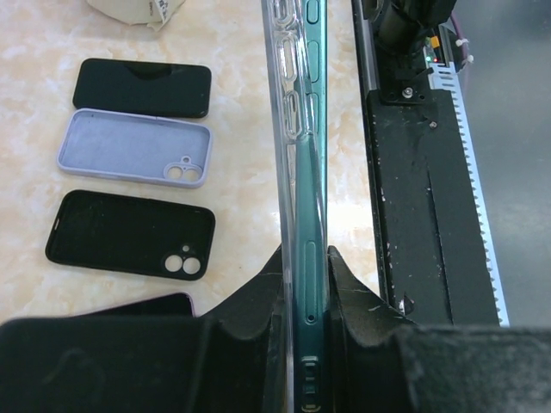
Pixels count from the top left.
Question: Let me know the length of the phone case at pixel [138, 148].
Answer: 6.0 in

